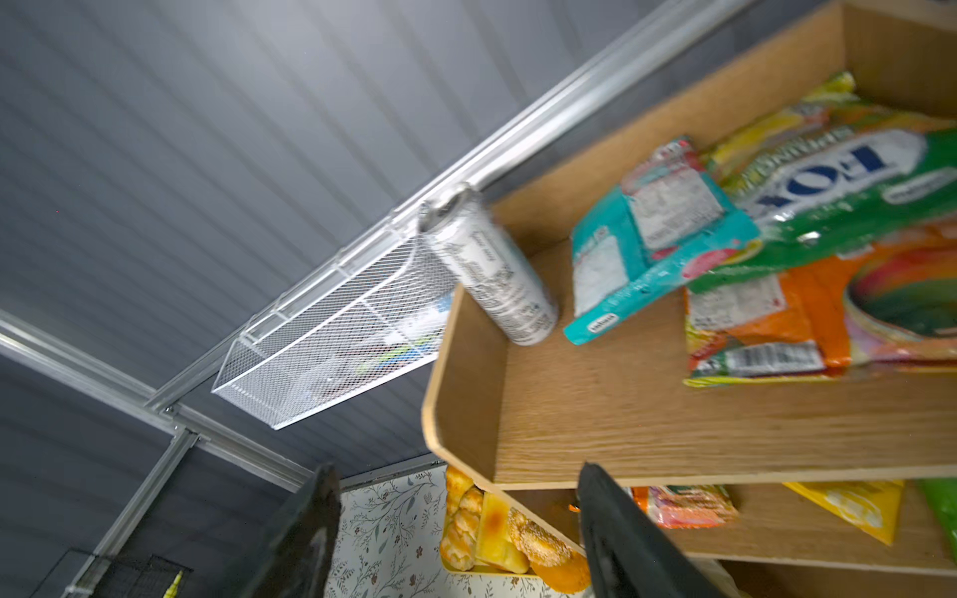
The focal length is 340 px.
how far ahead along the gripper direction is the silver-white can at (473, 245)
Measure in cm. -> Roughly 18.0 cm.
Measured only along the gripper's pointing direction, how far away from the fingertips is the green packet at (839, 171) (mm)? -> Roughly 130 mm.
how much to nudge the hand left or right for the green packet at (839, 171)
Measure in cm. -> Right: 21.2 cm.
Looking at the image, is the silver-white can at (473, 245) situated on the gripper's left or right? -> Right.
